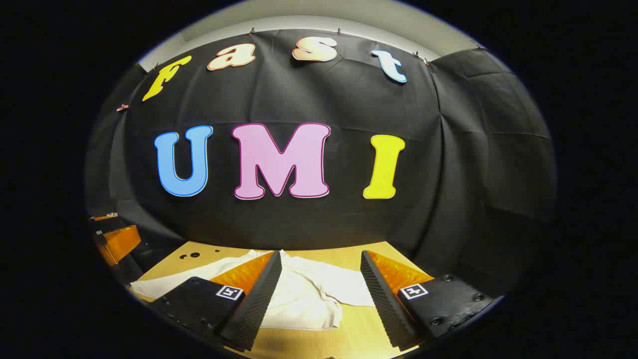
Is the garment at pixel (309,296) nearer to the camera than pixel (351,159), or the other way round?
garment at pixel (309,296)
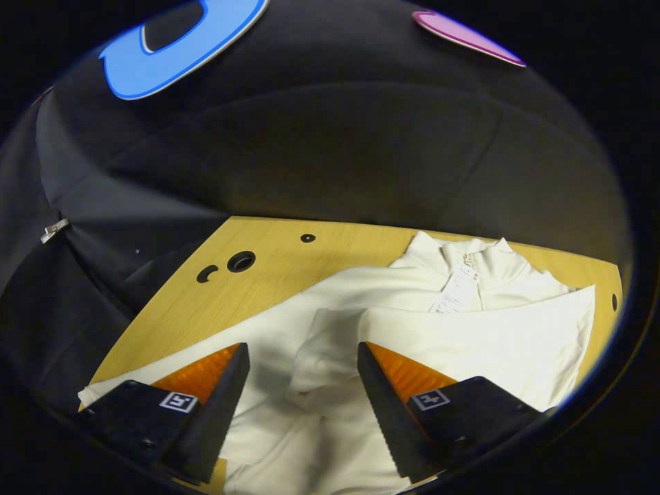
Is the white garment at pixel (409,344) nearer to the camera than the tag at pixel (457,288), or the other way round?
white garment
